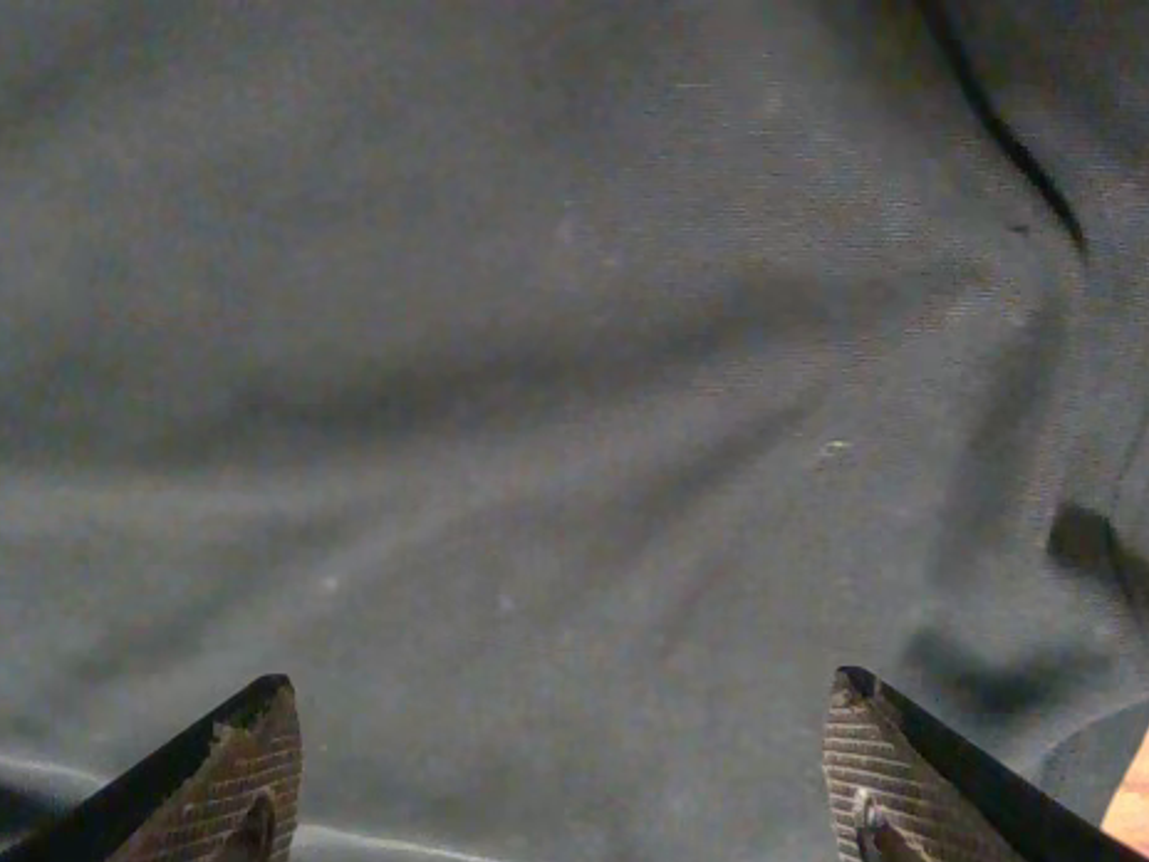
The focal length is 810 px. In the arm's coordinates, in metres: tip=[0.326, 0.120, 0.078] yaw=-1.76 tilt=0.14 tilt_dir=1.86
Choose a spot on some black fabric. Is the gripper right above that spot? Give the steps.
Black fabric: at (546, 370)
Going straight down, the gripper lands at: (610, 404)
Gap right in the image: about -0.014 m
Gap up in the image: about 0.008 m
Image right, in the arm's axes = (cos(yaw), sin(yaw)) = (cos(-1.76), sin(-1.76)) = (-0.188, -0.982)
Image up, in the arm's axes = (-sin(yaw), cos(yaw)) = (0.982, -0.188)
Move = gap right * image right + gap up * image up = -0.014 * (-0.188, -0.982) + 0.008 * (0.982, -0.188) = (0.010, 0.012) m
New position = tip + move = (0.326, 0.120) + (0.010, 0.012) = (0.336, 0.132) m
Distance to move = sqrt(0.010^2 + 0.012^2) = 0.016 m
Lined up (within 0.02 m)? 0.016 < 0.02, so yes
